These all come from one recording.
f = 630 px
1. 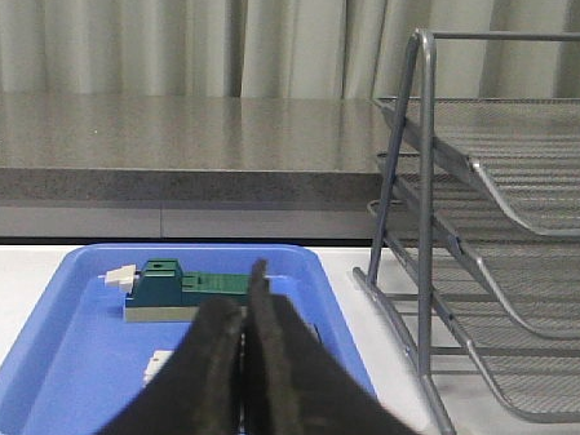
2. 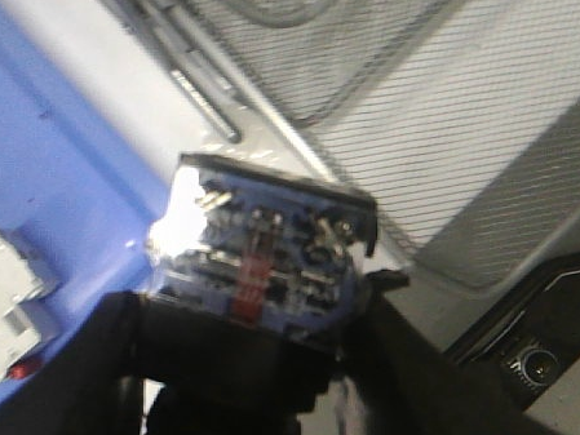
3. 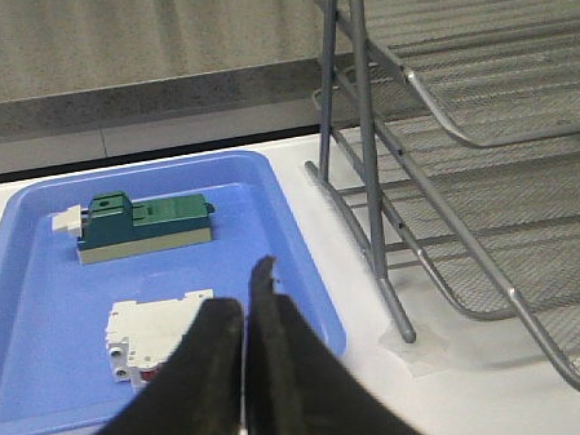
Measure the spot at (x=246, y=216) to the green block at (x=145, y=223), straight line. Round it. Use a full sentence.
The distance of the spot at (x=246, y=216) from the green block at (x=145, y=223) is about 10 cm.
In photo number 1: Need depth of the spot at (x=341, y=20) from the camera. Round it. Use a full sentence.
The distance between the lens and the spot at (x=341, y=20) is 124 cm.
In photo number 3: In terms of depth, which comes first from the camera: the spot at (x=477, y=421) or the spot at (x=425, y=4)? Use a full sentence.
For the spot at (x=477, y=421) versus the spot at (x=425, y=4), closer to the camera is the spot at (x=477, y=421).
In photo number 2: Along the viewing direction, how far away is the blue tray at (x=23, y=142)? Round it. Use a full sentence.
In camera coordinates, the blue tray at (x=23, y=142) has a depth of 37 cm.
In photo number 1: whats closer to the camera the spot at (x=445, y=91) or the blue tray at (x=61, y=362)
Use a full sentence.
Depth-wise, of the spot at (x=445, y=91) and the blue tray at (x=61, y=362), the nearer is the blue tray at (x=61, y=362).
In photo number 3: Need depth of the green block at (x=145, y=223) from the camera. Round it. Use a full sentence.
The camera sees the green block at (x=145, y=223) at a depth of 55 cm.
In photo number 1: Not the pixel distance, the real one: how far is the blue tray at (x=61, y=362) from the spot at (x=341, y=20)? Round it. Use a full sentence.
The estimated distance from the spot at (x=341, y=20) to the blue tray at (x=61, y=362) is 93 cm.
